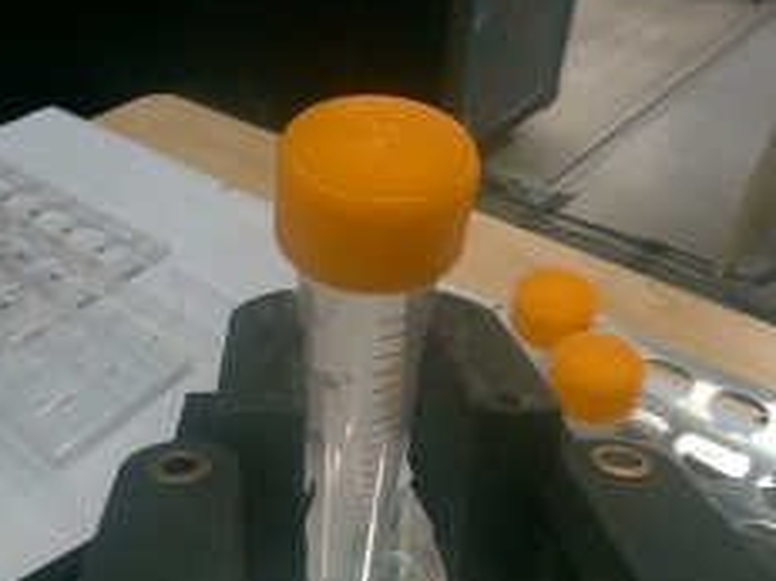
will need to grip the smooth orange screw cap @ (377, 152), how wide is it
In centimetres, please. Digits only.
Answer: 1.8
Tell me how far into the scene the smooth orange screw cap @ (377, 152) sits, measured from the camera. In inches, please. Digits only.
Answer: 2.6
